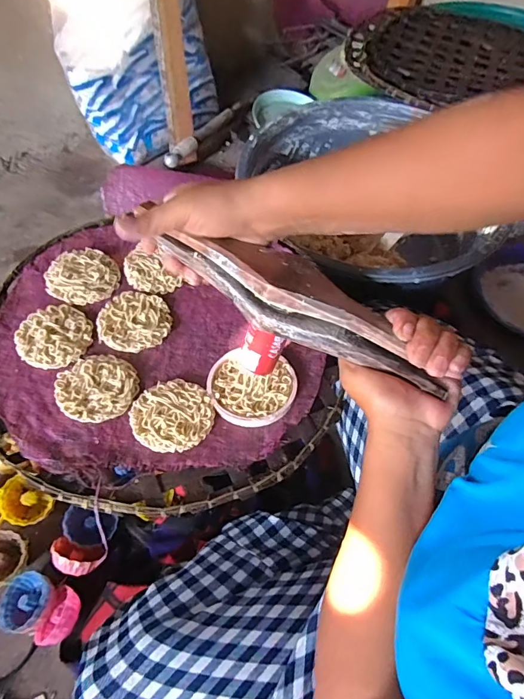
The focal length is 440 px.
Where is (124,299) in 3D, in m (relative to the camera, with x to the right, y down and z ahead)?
(-0.153, -0.053, 0.489)

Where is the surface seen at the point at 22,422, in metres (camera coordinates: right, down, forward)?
(-0.226, 0.071, 0.402)

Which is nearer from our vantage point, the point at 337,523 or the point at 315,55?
the point at 337,523

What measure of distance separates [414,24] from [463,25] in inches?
3.85

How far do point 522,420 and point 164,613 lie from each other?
34.3 centimetres

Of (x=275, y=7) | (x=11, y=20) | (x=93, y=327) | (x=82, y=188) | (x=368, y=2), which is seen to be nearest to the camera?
(x=93, y=327)

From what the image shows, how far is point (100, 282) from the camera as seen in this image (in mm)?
501

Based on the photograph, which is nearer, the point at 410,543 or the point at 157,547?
the point at 410,543

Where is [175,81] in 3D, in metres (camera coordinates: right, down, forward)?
(-0.159, -0.485, 0.846)

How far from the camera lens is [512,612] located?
0.636 ft

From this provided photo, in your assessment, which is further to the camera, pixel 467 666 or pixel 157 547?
pixel 157 547

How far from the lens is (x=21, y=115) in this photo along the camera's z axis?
88.9 cm

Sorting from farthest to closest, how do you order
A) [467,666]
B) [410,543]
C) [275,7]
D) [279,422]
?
[275,7] → [279,422] → [410,543] → [467,666]

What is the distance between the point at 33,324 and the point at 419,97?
0.726 m

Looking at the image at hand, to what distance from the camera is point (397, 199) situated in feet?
1.041

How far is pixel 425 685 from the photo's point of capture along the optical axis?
0.686 ft

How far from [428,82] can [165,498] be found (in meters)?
0.840

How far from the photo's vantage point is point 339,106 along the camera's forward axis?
81.2 centimetres

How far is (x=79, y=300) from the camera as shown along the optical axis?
1.605 feet

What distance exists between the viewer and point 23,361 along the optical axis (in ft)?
1.457

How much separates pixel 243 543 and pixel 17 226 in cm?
76.1

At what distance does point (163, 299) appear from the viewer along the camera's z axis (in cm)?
50.0

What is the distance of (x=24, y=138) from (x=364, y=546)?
1.002m
